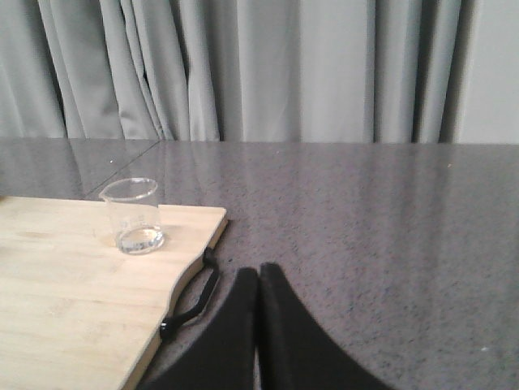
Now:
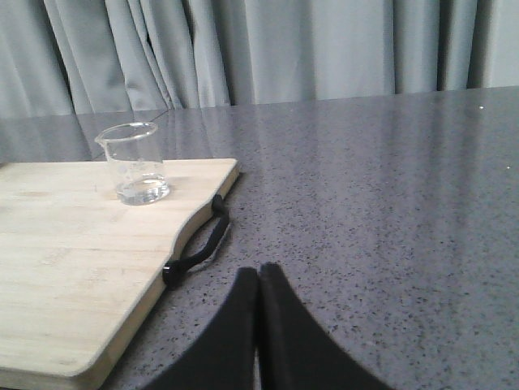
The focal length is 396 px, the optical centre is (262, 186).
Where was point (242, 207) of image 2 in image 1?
[230, 259]
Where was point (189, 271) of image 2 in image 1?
[182, 326]
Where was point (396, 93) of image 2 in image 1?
[375, 141]
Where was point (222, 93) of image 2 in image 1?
[212, 128]
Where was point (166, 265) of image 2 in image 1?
[163, 322]
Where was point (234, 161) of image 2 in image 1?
[224, 210]
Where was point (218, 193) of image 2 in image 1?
[209, 246]
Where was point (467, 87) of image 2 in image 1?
[439, 140]
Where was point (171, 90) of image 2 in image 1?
[163, 122]
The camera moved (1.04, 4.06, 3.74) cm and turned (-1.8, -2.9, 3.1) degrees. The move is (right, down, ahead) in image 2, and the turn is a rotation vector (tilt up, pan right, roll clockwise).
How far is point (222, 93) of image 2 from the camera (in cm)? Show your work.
Match in image 1: (212, 128)
Lens distortion: small
Without the rotation = (212, 128) rotated by (1.8, 2.9, -3.1) degrees = (229, 118)
Parallax in y = 118 - 93 = 25 px
Pixels from centre = 118 - 186 = -68 px
Depth = (focal length * move down - pixels from centre * move ahead) / parallax = (396 * 4.06 - (-68) * 3.74) / 25 = (1607.76 - (-254.32)) / 25 = 1862.08 / 25 = 74.5 cm
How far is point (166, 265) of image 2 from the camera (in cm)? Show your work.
Match in image 1: (163, 322)
Lens distortion: small
Without the rotation = (163, 322) rotated by (1.8, 2.9, -3.1) degrees = (192, 311)
Parallax in y = 311 - 265 = 46 px
Pixels from centre = 311 - 186 = 125 px
Depth = (focal length * move down - pixels from centre * move ahead) / parallax = (396 * 4.06 - 125 * 3.74) / 46 = (1607.76 - 467.5) / 46 = 1140.26 / 46 = 24.8 cm
